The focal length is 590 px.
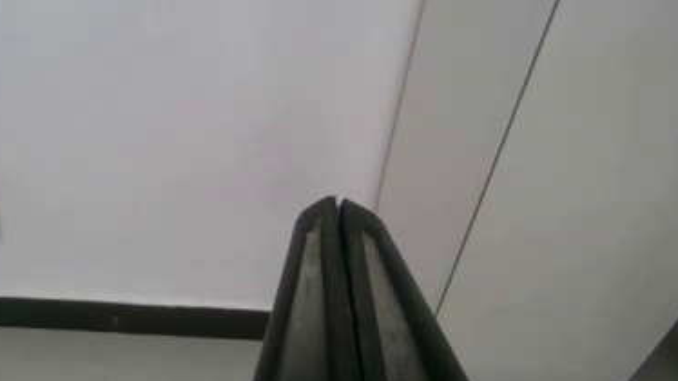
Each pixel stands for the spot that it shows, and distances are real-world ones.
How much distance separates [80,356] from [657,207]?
844 mm

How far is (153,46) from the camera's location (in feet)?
2.307

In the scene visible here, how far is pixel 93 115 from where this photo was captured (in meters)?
0.742

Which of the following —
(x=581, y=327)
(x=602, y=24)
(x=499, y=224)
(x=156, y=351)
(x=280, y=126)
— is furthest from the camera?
(x=156, y=351)

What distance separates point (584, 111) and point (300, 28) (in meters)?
0.364

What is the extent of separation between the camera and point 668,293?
0.613 metres

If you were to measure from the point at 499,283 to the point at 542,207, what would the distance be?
0.095 m

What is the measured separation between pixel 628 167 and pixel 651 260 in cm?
12.8

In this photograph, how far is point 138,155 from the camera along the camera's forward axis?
2.568ft

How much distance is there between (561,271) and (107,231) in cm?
62.6

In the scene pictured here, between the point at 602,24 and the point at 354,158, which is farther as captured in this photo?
the point at 354,158

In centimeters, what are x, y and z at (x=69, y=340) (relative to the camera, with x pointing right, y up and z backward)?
(-45.8, -25.2, -93.0)

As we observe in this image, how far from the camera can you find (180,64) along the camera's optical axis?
2.362ft

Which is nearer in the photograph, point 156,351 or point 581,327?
point 581,327

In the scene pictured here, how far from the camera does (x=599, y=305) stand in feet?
2.015

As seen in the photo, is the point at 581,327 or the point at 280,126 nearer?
the point at 581,327

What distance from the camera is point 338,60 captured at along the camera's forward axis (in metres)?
0.741

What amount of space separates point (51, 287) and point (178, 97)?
41.3cm

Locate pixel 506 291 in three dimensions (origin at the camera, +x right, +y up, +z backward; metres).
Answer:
(0.163, -0.100, -0.585)

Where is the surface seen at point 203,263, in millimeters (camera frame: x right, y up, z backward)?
(-218, -116, -905)

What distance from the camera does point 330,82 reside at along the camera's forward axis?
2.474 feet

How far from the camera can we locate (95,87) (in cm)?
72.2

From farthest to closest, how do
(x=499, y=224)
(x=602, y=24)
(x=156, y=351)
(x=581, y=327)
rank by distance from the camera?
1. (x=156, y=351)
2. (x=581, y=327)
3. (x=499, y=224)
4. (x=602, y=24)
